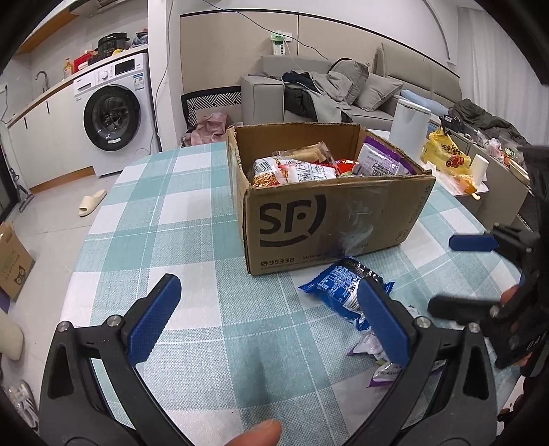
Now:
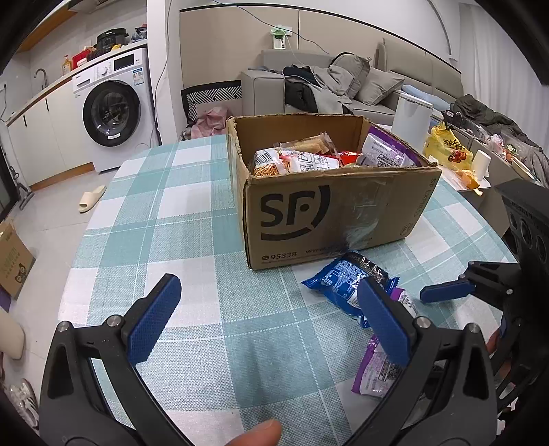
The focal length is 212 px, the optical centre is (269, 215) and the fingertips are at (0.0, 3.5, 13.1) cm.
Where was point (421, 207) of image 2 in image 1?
[416, 213]
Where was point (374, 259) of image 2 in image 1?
[370, 265]
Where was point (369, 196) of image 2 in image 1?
[364, 204]
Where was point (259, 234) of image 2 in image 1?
[258, 241]
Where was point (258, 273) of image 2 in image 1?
[257, 278]
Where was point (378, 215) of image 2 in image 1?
[373, 222]
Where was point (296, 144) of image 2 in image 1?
[294, 152]
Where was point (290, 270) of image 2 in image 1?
[288, 275]
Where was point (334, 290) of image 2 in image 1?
[330, 294]
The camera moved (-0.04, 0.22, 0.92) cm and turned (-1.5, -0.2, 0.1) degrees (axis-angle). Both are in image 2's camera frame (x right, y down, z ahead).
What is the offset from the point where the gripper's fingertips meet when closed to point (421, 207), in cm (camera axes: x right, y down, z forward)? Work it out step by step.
In image 1: (416, 213)
Lens distortion: too large to triangulate
Estimated depth ≈ 22.7 cm
Right of the camera ≈ 20.1 cm
Down from the camera ≈ -1.1 cm
Offset = (right, down, depth) - fingertips = (20.1, -1.1, 22.7) - (0.0, 3.5, 13.1) = (20.1, -4.6, 9.6) cm
Between the fingers? no
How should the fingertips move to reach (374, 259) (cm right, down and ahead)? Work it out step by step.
In image 1: (370, 265)
Lens distortion: too large to triangulate
Estimated depth ≈ 25.0 cm
Right of the camera ≈ 13.8 cm
Down from the camera ≈ 5.9 cm
Offset = (right, down, depth) - fingertips = (13.8, 5.9, 25.0) - (0.0, 3.5, 13.1) = (13.8, 2.4, 11.9) cm
Between the fingers? no
